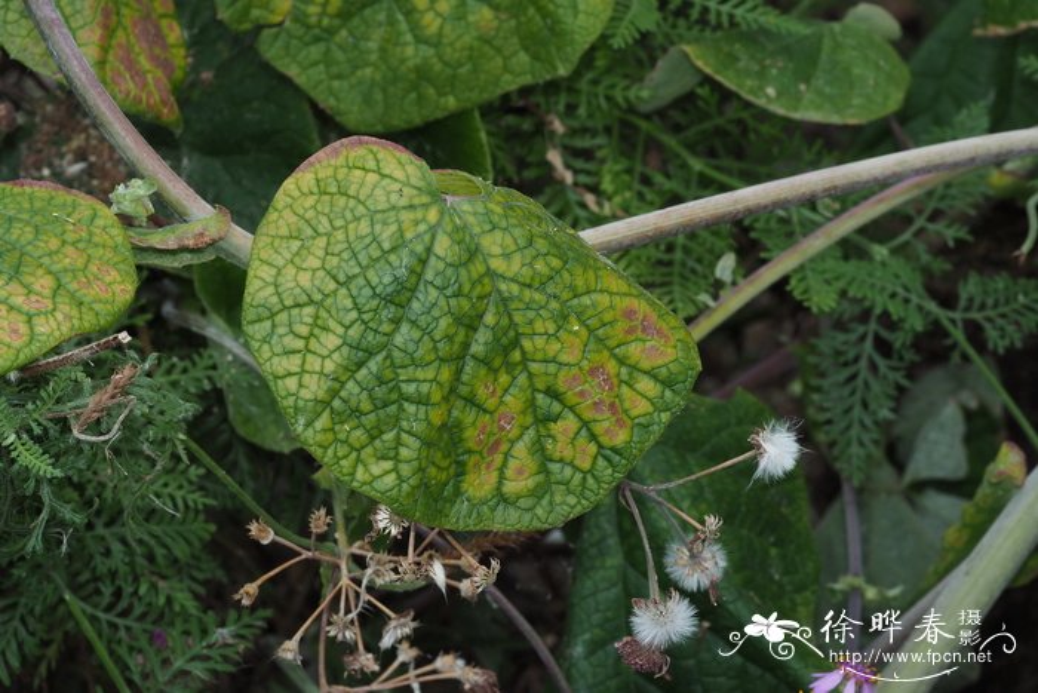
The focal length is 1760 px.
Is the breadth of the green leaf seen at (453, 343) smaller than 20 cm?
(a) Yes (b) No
a
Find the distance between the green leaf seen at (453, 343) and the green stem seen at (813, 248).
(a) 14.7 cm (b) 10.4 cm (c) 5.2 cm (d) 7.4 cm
b
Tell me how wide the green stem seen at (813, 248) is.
0.4 cm
